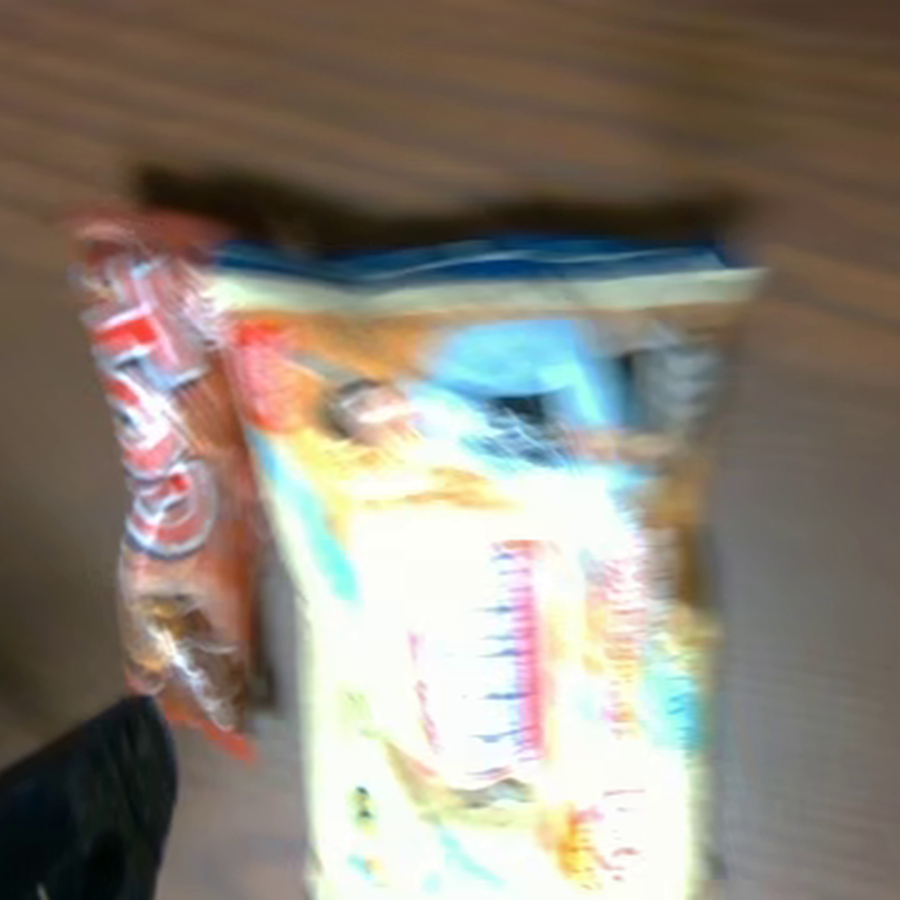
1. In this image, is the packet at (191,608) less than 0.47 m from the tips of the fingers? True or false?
true
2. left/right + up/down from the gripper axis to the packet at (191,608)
0.116 m to the left, 0.081 m down
